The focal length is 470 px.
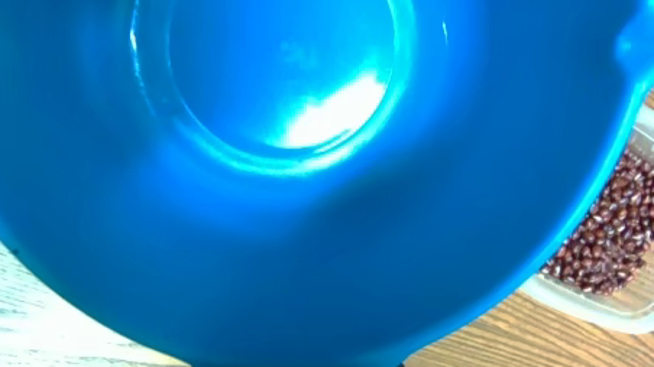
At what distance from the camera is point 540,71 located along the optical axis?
6.9 centimetres

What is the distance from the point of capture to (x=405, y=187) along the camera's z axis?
81mm

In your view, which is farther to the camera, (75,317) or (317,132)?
(75,317)

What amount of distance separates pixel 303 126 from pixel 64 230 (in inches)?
2.09

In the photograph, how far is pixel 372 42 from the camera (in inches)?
3.84

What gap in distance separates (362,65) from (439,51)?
1.7cm

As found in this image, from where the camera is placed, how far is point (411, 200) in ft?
0.257

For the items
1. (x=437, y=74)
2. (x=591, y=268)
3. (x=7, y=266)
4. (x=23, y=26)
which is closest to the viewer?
(x=23, y=26)

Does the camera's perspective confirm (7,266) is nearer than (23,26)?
No

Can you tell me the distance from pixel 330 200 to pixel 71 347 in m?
0.255

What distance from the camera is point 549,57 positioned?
68 millimetres

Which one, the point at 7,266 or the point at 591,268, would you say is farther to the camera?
the point at 591,268

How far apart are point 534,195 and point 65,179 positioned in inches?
2.46

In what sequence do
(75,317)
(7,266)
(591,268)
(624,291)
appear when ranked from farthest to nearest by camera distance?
(624,291) → (591,268) → (75,317) → (7,266)

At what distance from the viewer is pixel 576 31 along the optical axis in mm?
64

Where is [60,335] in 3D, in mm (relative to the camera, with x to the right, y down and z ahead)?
(-155, 89, 266)

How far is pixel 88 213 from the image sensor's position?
6.1cm

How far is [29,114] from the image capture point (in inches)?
2.38

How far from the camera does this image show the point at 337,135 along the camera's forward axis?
0.099m

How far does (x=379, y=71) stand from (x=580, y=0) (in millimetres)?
42

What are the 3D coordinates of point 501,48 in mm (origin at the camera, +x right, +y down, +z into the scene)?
(28, -21, 75)

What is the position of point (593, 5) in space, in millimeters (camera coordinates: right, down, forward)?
(34, -23, 61)
